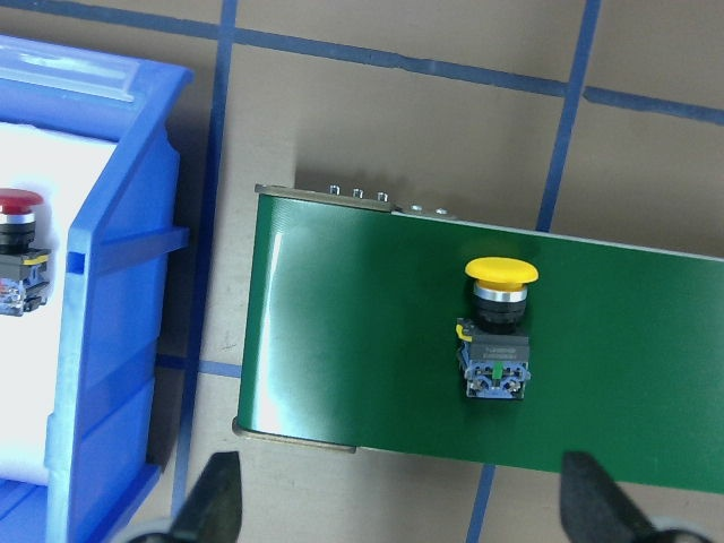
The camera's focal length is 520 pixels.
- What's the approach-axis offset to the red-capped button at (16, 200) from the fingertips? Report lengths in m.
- 0.194 meters.
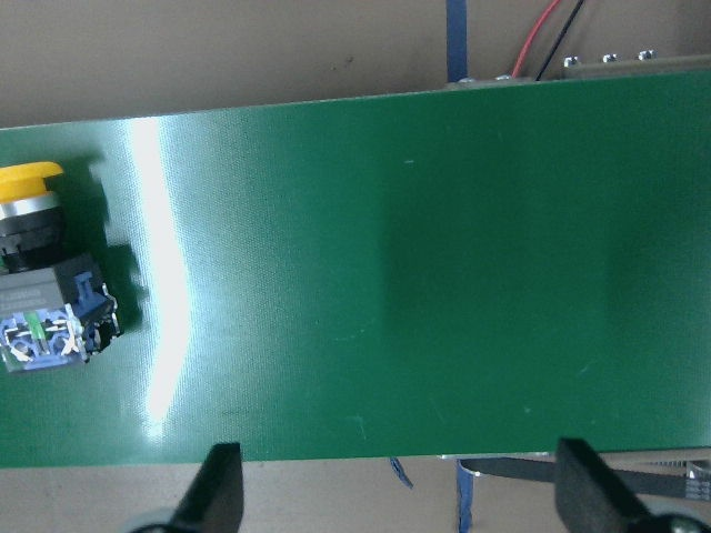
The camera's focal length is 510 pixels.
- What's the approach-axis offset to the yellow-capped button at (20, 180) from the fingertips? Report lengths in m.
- 0.042 meters.
